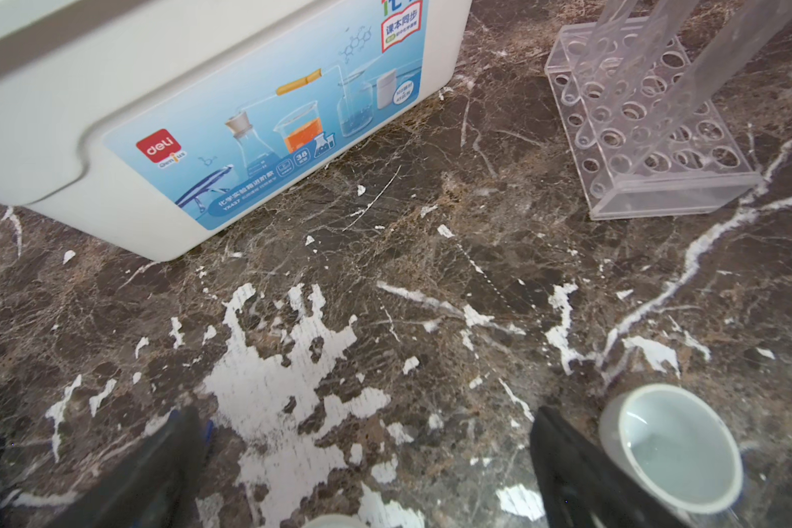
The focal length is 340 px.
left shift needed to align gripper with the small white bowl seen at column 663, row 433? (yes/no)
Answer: No
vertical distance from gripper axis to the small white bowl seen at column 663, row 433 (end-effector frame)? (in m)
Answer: Down by 0.073 m
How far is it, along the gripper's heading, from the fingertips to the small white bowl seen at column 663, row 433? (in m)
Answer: 0.047 m
